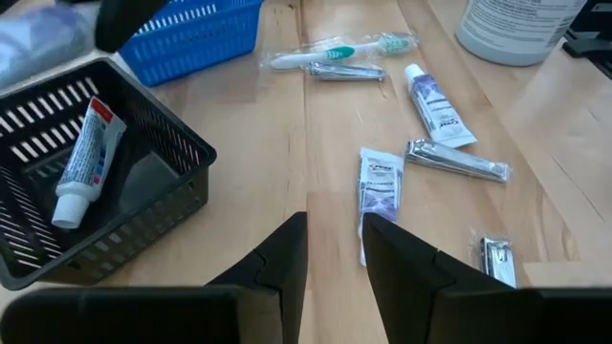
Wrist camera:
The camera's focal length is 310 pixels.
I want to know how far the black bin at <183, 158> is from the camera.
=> 21.7 cm
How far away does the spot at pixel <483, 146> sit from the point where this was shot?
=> 26.7 cm
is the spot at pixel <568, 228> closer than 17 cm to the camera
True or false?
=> False
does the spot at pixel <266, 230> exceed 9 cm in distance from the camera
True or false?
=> True
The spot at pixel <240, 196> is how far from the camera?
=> 23.0 cm
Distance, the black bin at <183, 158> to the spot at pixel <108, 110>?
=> 9.3 cm
